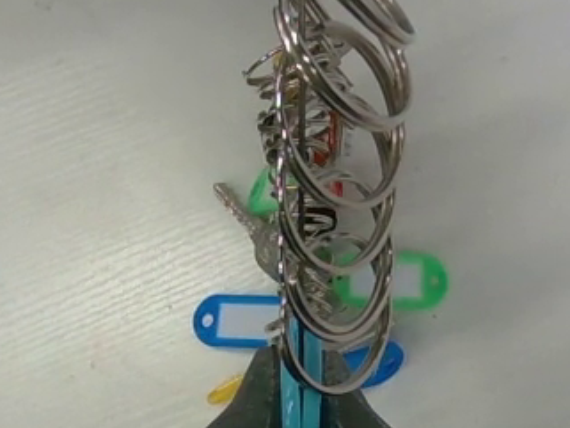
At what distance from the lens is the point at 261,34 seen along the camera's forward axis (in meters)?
0.320

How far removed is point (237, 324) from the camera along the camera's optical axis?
28.3 centimetres

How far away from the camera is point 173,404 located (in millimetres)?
279

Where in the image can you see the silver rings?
(329, 125)

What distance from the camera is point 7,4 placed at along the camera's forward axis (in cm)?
33.8

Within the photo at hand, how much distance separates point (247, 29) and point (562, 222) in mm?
162

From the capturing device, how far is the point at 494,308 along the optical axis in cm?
27.6

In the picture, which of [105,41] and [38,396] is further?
[105,41]

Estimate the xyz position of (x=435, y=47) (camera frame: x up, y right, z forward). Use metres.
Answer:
(0.073, 0.066, 0.310)

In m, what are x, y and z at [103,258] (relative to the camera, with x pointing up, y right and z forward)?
(-0.020, -0.077, 0.300)

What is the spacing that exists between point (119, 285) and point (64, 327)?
0.096 feet

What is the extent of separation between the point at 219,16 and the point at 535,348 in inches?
7.89

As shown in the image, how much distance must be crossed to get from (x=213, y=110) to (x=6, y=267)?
0.113 metres

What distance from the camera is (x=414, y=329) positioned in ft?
0.910

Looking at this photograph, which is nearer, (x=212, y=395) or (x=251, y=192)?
(x=212, y=395)

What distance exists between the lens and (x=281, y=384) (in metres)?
0.114

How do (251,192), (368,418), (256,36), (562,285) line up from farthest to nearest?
(256,36) → (251,192) → (562,285) → (368,418)

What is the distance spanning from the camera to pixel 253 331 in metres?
0.283
